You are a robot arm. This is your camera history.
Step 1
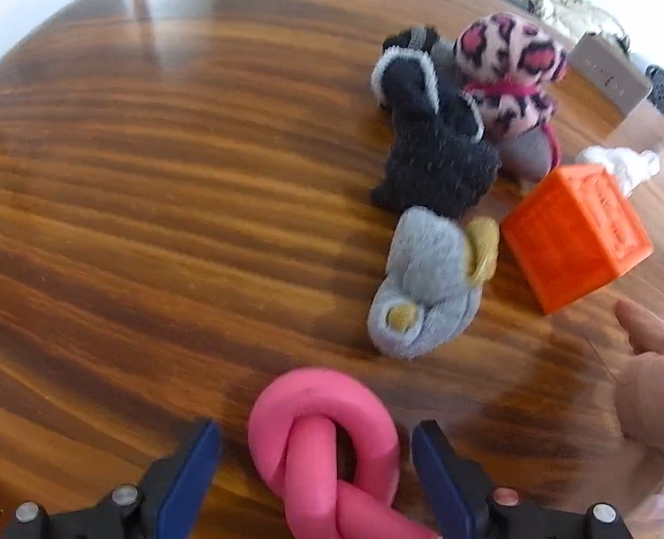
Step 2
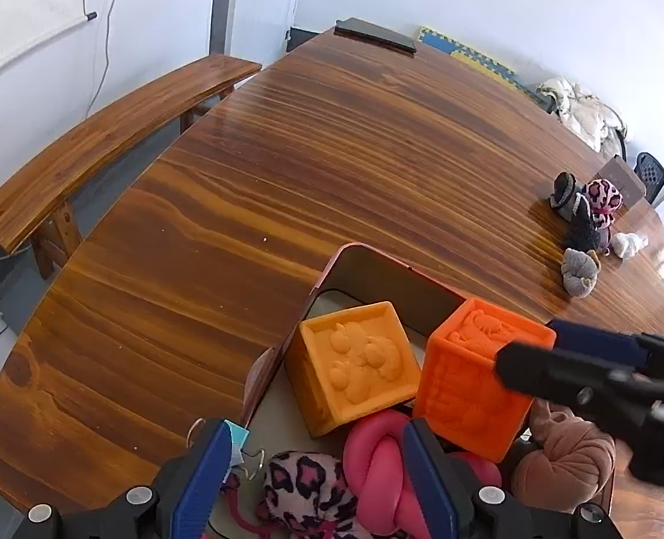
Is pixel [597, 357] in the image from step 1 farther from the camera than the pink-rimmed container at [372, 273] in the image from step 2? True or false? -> False.
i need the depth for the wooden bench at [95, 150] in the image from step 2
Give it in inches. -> 25.4 in.
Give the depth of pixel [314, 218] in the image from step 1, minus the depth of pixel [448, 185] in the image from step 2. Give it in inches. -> -7.7 in.
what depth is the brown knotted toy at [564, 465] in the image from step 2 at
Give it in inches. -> 5.8 in.
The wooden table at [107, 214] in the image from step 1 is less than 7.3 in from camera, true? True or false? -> True.
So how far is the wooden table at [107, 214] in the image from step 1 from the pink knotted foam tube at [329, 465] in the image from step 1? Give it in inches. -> 5.3 in.
